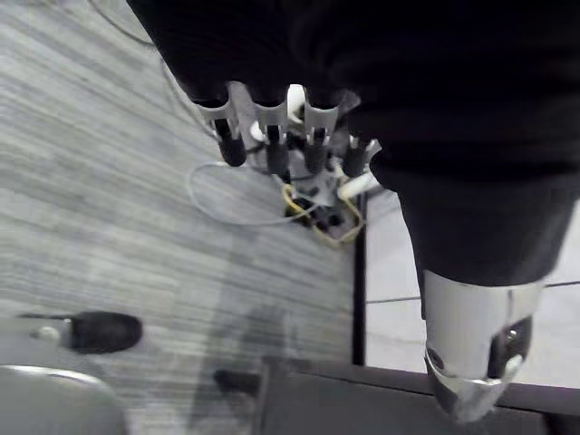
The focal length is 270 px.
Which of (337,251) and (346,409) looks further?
(337,251)

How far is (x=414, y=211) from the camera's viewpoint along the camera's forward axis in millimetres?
66

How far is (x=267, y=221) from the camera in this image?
0.85 m

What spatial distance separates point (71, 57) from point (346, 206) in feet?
2.90

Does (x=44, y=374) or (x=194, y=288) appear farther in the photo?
(x=194, y=288)

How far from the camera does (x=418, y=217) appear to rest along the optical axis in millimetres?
66

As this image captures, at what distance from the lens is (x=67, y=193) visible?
54.5 centimetres

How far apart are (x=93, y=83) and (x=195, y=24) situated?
78.2cm

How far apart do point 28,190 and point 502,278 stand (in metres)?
0.71

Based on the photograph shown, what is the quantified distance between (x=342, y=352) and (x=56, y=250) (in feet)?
2.56

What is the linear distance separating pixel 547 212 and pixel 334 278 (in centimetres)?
92.8

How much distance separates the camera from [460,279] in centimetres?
6.7

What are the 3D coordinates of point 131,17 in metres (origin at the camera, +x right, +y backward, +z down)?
(-0.457, -0.746, -0.564)

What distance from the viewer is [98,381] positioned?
6.43 inches

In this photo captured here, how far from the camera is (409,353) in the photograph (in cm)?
75.3

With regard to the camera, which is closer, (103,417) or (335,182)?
(103,417)

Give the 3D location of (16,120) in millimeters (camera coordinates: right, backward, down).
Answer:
(-545, -522, -200)

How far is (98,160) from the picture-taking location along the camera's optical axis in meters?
0.60

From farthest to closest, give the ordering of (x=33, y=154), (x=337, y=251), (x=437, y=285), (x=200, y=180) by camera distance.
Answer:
1. (x=337, y=251)
2. (x=200, y=180)
3. (x=33, y=154)
4. (x=437, y=285)

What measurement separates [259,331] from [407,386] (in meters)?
0.53

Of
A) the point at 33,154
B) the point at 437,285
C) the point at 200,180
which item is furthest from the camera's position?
the point at 200,180

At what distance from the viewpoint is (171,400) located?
0.56 m

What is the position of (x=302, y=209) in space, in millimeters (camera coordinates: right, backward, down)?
(10, -878, -49)
